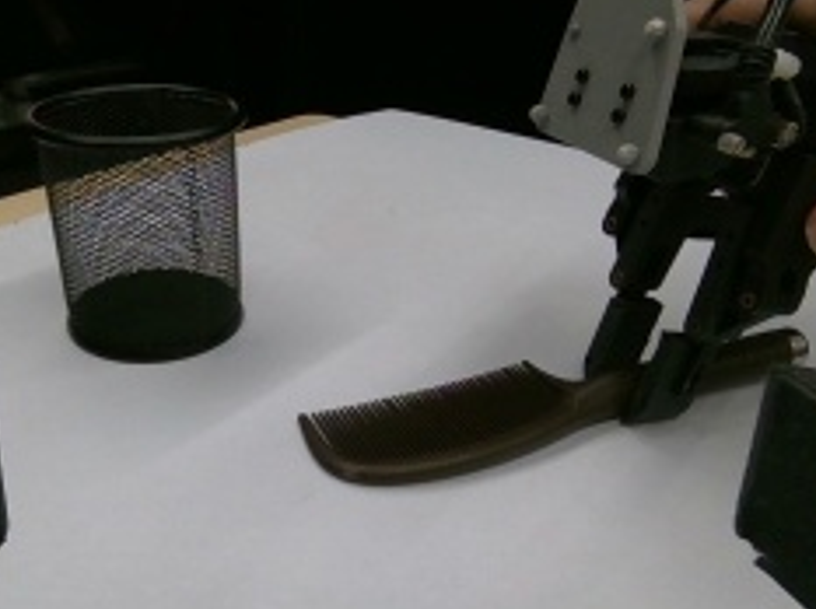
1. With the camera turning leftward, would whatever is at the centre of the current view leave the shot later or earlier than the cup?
Earlier.
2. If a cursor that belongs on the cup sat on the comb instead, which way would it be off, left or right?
Right.
